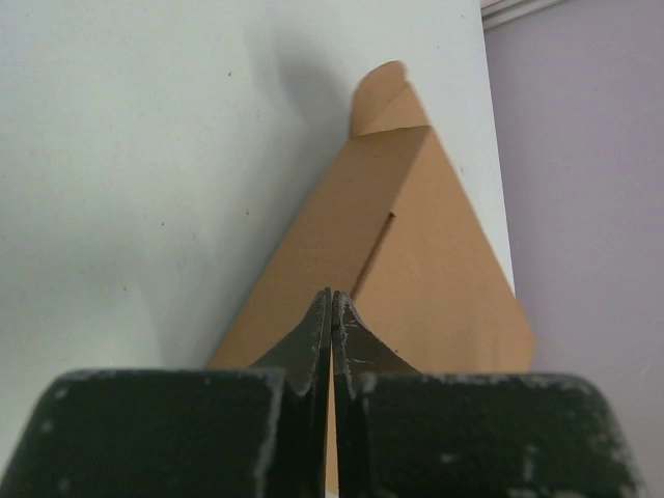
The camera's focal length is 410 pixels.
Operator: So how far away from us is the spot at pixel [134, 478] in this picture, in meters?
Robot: 0.029 m
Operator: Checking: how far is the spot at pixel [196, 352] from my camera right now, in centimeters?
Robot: 19.2 cm
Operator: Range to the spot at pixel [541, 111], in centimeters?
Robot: 63.8 cm
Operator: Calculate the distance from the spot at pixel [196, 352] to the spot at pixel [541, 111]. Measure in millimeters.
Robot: 652 mm
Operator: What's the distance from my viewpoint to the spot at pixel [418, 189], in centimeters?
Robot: 23.4 cm
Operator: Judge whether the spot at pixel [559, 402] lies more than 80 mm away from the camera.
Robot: no
